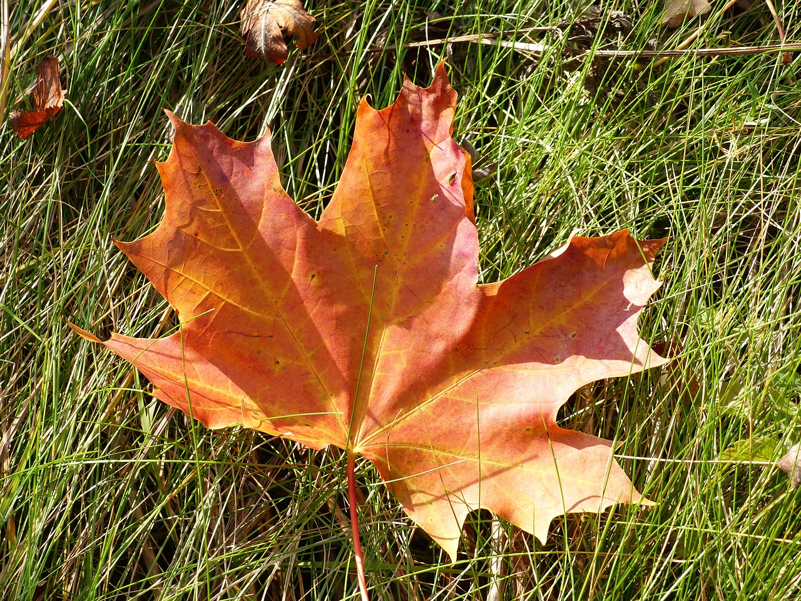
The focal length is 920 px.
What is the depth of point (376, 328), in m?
0.253
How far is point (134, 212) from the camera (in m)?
0.304
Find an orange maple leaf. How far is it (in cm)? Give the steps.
Pixel: (389, 321)
Edges: (165, 217), (646, 501)
Size in pixels = √((646 − 165)² + (501 − 217)²) = 559 px
Real size ≈ 15.2 cm
Depth = focal length × real size / size in pixels = 920 × 15.2 / 559 = 25.0 cm
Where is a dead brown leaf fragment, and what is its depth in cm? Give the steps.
Pixel: (40, 99)
Edges: (22, 138), (57, 59)
Size in pixels = √((57 − 22)² + (138 − 59)²) = 86 px
Real size ≈ 2.9 cm
Depth = focal length × real size / size in pixels = 920 × 2.9 / 86 = 31.0 cm
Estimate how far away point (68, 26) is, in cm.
31.6
